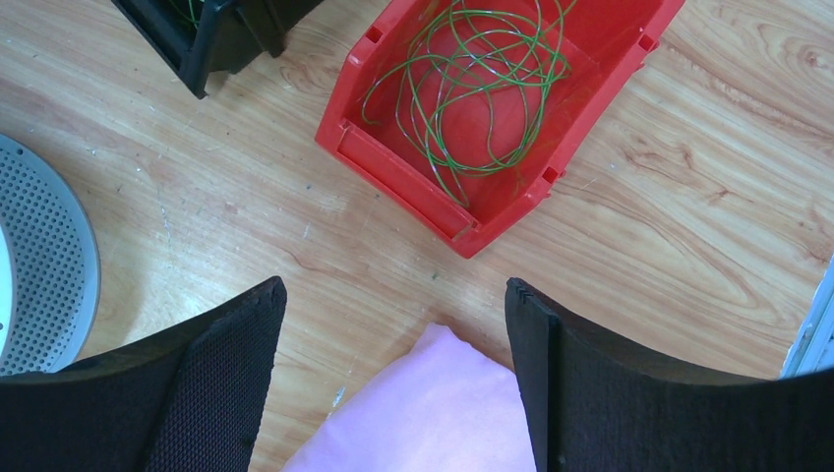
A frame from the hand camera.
[request] For the grey perforated spool at (44, 221) to stay on its side of the gripper but get farther away, must it move left or right in the camera's view?
[reply] left
[request] The grey perforated spool at (44, 221) would vanish from the frame earliest under a pan in which direction, left or right?
[reply] right
